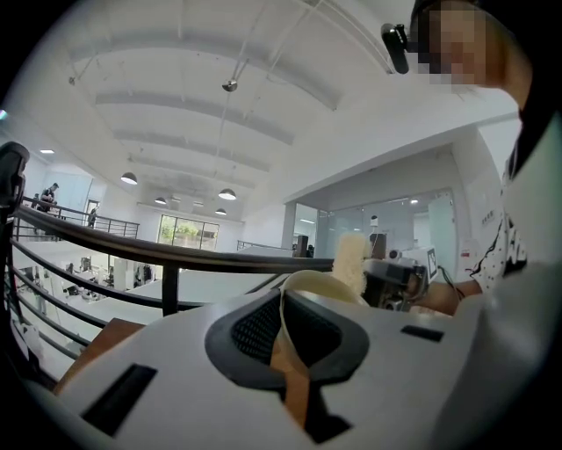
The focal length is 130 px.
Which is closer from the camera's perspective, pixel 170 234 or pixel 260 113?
pixel 260 113

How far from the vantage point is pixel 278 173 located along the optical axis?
384.0cm

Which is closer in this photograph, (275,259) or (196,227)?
(275,259)

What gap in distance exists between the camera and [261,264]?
1.849 ft

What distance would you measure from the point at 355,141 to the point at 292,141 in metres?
2.109

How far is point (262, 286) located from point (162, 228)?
22.266ft

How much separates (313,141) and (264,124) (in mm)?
1333

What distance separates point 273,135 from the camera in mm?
2978

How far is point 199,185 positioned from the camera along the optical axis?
18.261 ft

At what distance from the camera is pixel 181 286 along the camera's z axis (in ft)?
5.104

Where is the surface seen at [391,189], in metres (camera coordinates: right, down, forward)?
(2.697, -0.866, 2.594)

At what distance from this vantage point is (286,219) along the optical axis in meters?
3.683

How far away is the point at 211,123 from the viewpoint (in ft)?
8.707

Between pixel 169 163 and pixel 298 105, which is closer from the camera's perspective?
pixel 298 105

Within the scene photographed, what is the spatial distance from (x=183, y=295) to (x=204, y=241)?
5.136 meters

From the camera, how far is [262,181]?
16.728 feet

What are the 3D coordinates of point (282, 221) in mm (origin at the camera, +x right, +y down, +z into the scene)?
(78, -92, 3701)
